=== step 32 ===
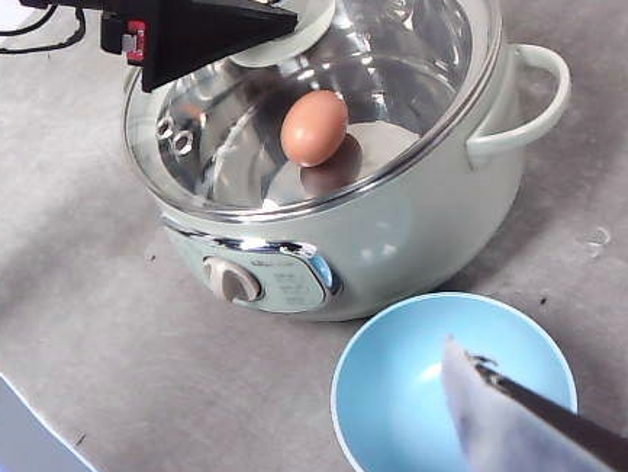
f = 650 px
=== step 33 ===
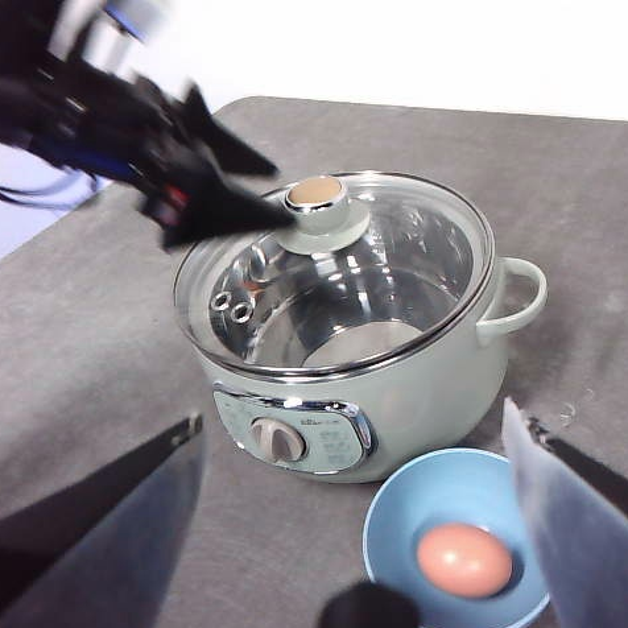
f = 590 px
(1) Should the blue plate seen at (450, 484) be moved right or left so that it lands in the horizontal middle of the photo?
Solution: Left
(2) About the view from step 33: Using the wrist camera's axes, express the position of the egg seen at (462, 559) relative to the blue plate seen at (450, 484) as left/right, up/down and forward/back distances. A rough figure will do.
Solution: Right by 0 centimeters, down by 3 centimeters, back by 4 centimeters
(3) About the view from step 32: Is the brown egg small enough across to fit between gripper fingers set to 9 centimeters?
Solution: Yep
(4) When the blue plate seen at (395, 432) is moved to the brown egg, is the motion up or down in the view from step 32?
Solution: Up
